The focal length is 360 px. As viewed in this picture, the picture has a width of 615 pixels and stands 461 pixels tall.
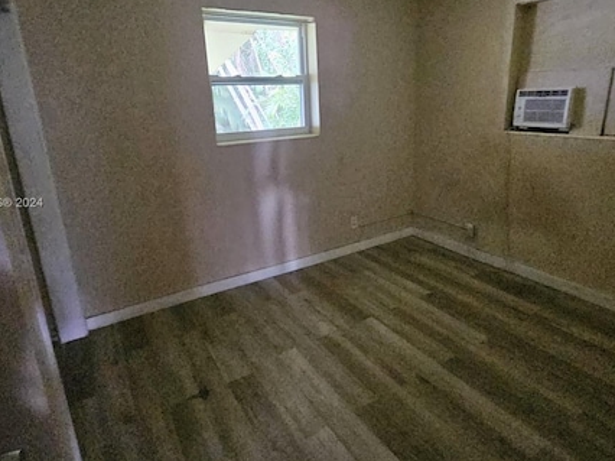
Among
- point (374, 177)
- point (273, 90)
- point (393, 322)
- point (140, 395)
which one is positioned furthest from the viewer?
point (374, 177)

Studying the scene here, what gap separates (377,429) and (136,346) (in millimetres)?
1477

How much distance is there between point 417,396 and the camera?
69.5 inches

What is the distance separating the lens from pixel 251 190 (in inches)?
108

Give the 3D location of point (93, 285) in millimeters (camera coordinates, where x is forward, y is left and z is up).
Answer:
(2386, 1355, -335)

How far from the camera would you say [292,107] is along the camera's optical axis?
2.87 meters

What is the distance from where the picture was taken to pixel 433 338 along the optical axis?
215cm

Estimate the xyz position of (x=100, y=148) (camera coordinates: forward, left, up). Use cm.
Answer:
(219, 124, 51)

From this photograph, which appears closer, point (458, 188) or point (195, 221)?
point (195, 221)

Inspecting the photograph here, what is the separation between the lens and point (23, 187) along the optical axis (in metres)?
2.01

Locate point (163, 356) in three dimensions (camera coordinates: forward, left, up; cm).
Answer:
(216, 81, -70)

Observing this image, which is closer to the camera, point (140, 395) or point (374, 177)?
point (140, 395)

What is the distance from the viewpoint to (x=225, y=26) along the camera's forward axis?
2.48 meters

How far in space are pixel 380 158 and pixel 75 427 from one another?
2812 mm

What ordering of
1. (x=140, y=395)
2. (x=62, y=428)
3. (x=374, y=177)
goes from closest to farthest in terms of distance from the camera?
(x=62, y=428) → (x=140, y=395) → (x=374, y=177)

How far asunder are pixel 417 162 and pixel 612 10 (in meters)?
1.80

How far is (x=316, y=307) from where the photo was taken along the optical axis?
8.38 feet

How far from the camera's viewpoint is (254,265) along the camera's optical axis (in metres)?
2.94

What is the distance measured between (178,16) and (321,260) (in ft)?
6.98

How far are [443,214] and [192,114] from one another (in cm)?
236

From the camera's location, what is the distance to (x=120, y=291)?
97.4 inches

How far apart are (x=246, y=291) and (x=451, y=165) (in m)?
2.07

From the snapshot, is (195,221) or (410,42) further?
(410,42)
